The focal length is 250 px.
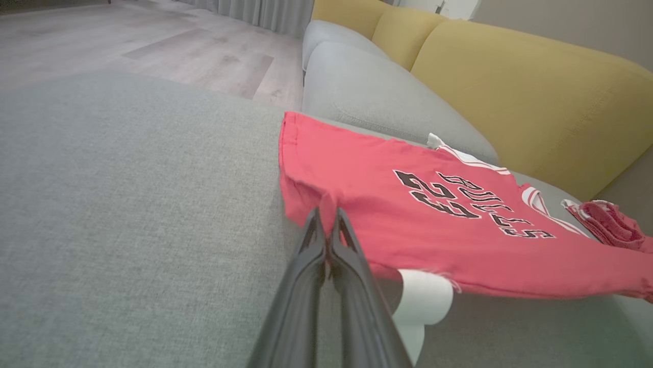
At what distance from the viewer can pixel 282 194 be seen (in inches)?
9.26

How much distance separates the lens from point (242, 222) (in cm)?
20.1

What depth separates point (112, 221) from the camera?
0.171 meters

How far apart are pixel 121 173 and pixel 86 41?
69.98 inches

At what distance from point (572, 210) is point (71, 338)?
0.663m

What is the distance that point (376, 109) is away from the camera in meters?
0.642

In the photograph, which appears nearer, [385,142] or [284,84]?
[385,142]

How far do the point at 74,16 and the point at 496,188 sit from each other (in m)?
2.533

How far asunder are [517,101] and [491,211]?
2.267 ft

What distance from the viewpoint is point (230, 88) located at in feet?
4.399

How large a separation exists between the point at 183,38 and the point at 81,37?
647mm

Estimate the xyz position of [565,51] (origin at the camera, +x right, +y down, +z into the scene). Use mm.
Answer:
(687, -419, 675)

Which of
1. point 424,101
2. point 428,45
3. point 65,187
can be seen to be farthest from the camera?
point 428,45

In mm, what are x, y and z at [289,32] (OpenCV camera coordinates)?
(-472, -2102, 3133)

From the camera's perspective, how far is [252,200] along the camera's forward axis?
0.221m

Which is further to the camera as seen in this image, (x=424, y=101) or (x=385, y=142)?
(x=424, y=101)

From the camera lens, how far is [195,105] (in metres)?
0.327

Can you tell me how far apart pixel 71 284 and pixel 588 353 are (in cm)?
40.9

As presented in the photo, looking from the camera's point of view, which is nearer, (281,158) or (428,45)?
(281,158)

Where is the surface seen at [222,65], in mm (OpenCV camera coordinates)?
(-671, -854, 1589)

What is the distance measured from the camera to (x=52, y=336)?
0.394 feet

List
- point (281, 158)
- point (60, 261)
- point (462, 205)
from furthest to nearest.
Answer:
1. point (462, 205)
2. point (281, 158)
3. point (60, 261)

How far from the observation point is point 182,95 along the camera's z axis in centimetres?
34.3
